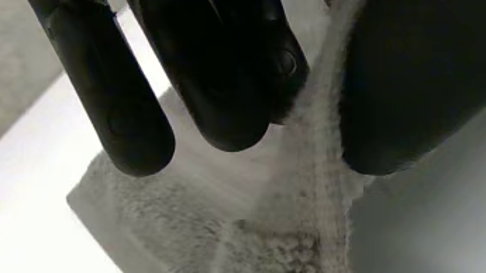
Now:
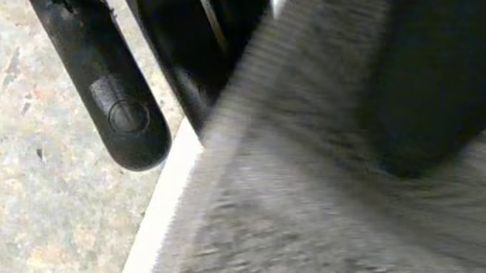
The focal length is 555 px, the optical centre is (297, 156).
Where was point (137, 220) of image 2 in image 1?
[23, 106]
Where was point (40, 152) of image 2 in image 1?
out of view
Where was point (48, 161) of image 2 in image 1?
out of view
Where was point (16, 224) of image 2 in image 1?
out of view
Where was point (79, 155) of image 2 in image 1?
out of view
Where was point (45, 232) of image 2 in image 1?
out of view
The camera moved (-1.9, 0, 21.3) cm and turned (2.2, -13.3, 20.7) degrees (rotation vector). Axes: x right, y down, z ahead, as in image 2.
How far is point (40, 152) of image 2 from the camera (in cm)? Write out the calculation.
Match in image 1: out of view, so can't triangulate
Depth by eye ~ 45.2 cm
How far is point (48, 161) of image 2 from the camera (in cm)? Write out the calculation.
Match in image 1: out of view, so can't triangulate
Depth by eye ~ 45.5 cm
